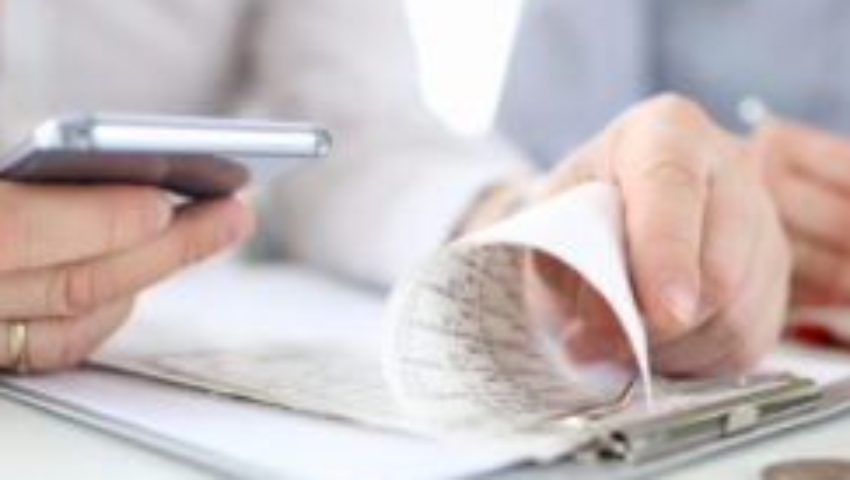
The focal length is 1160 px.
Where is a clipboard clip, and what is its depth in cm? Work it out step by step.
Location: (694, 418)
Endpoints: (578, 453), (820, 390)
Span in the image = sqrt((820 - 578)**2 + (453 - 390)**2) = 250 px
Physical span ~ 8.9 cm
Distance = focal length * physical span / span in the image = 1160 * 8.9 / 250 = 41.3 cm
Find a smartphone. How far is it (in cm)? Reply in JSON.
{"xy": [162, 152], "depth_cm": 38.8}
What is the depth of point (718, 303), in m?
0.510
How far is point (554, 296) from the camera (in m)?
0.599
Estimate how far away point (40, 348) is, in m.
0.494
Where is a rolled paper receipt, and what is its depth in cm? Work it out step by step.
Location: (494, 331)
Endpoints: (404, 411), (620, 225)
Span in the image = sqrt((620 - 404)**2 + (411 - 225)**2) = 285 px
Physical span ~ 11.4 cm
Distance = focal length * physical span / span in the image = 1160 * 11.4 / 285 = 46.4 cm
